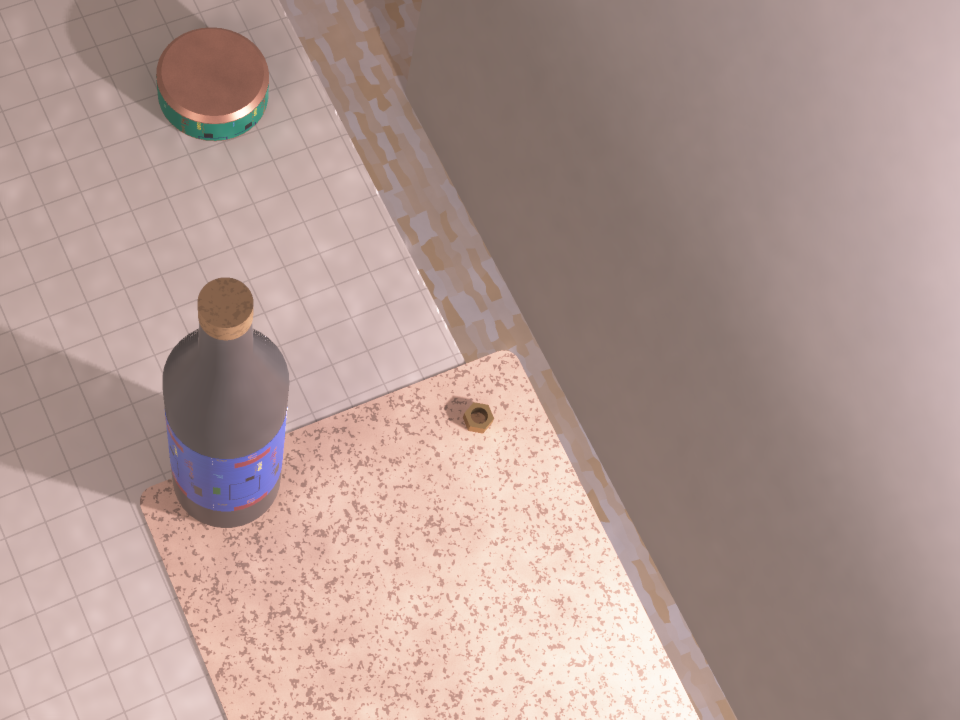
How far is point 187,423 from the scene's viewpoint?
38.14 inches

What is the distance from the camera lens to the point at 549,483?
1.19 metres

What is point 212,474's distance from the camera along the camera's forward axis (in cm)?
103.3

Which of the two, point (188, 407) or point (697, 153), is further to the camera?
point (697, 153)

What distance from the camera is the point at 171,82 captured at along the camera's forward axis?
1.23m

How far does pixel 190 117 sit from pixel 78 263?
138 millimetres

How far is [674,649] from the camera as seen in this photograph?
2036 millimetres

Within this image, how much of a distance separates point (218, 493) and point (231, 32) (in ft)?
1.27

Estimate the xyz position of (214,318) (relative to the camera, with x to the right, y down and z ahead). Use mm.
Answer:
(-142, -22, 876)

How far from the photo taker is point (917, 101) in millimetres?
1196

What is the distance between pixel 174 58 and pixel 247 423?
0.39 meters

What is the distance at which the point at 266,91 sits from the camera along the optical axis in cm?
124.5

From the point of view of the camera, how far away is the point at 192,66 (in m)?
1.24

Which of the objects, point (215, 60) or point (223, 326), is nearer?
point (223, 326)

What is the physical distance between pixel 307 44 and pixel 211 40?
3.484 feet

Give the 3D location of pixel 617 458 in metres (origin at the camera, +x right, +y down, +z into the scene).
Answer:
(0.173, 0.124, 2.054)

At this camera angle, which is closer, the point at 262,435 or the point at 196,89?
the point at 262,435
